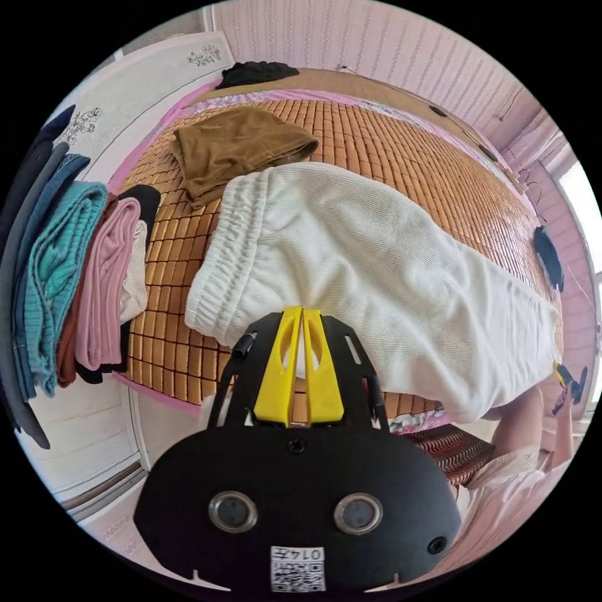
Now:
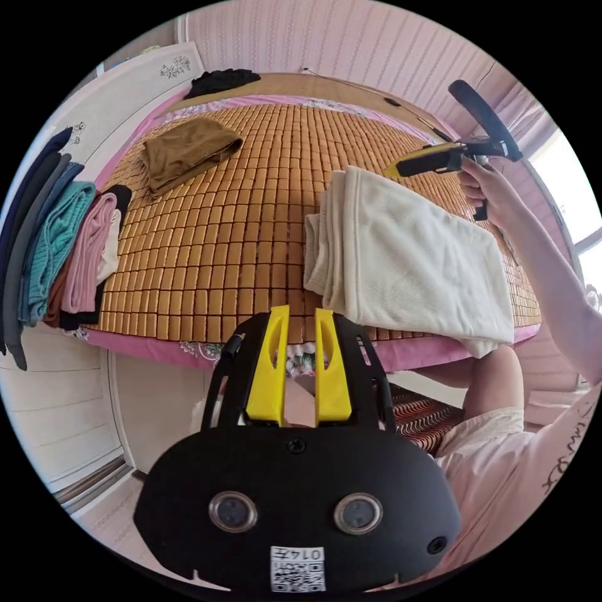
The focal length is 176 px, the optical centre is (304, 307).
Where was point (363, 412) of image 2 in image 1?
on the gripper
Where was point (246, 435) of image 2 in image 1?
on the gripper
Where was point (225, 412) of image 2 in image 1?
on the gripper
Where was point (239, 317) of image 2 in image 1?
hidden
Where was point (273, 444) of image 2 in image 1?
on the gripper
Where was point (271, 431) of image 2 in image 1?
on the gripper
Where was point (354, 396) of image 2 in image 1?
on the gripper
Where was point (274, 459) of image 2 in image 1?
on the gripper
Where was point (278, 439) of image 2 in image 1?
on the gripper
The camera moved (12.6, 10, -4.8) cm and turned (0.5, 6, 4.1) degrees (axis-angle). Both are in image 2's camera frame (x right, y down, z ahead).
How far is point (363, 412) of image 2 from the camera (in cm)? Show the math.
Same point in image 1: it moves with the camera, so can't triangulate
Depth ≈ 6.0 cm
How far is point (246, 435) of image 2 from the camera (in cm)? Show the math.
Same point in image 1: it moves with the camera, so can't triangulate
Depth ≈ 4.8 cm
